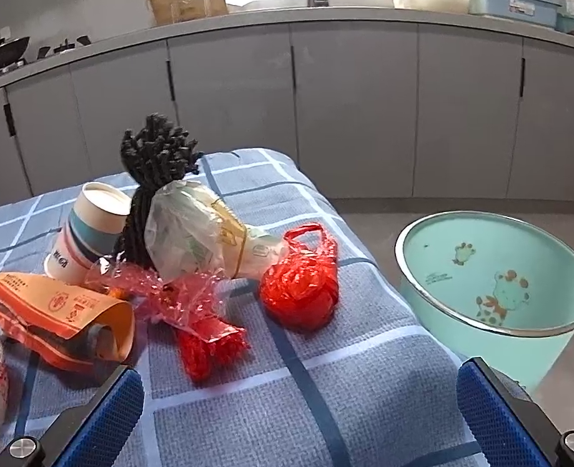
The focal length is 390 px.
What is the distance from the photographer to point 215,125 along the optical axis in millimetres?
1324

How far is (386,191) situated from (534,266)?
1033 millimetres

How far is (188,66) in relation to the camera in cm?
121.8

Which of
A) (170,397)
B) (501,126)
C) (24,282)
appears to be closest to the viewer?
(170,397)

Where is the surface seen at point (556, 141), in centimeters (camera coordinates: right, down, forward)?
(105.5, -38.0, 122.1)

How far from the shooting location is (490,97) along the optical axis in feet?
3.86

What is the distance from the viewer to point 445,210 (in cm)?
142.0

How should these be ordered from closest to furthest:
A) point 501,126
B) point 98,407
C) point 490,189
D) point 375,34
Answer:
point 98,407 → point 375,34 → point 501,126 → point 490,189

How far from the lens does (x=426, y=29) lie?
1093 millimetres

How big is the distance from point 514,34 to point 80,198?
139.9 centimetres

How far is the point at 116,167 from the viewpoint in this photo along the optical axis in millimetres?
1422

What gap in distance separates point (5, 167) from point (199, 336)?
5.865ft

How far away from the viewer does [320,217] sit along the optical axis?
435 millimetres

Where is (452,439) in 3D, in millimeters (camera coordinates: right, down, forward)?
(113, 139, 219)

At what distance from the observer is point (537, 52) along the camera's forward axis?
106.1 centimetres

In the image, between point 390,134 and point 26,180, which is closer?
point 390,134

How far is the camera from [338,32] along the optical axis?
113.0cm

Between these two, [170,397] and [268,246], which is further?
[268,246]

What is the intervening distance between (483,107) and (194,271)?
1319mm

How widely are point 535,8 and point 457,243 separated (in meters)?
1.43

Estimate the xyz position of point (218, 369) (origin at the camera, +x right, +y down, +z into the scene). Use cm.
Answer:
(-4.8, 9.4, 25.2)

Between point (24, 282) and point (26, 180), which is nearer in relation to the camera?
point (24, 282)

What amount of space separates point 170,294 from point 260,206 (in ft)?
0.82
